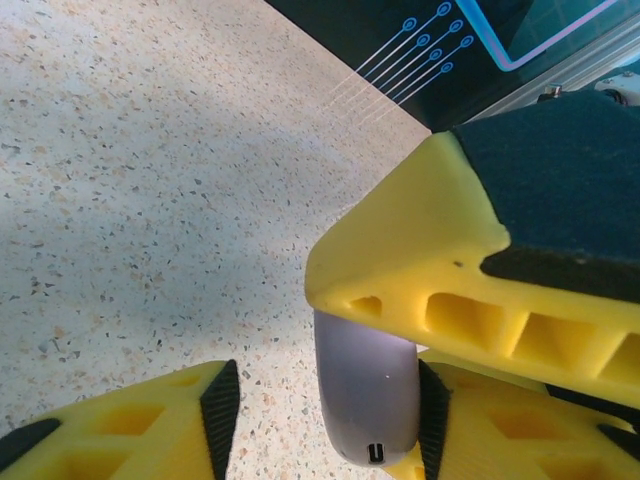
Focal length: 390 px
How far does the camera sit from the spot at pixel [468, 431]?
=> Around 0.064 meters
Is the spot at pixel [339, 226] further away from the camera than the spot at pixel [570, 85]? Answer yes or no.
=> No
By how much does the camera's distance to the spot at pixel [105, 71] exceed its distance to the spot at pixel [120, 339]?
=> Around 0.052 meters
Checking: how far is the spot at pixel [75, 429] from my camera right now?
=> Around 0.065 meters
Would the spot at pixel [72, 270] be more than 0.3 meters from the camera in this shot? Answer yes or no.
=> No
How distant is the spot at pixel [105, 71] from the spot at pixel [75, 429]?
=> Around 0.194 meters
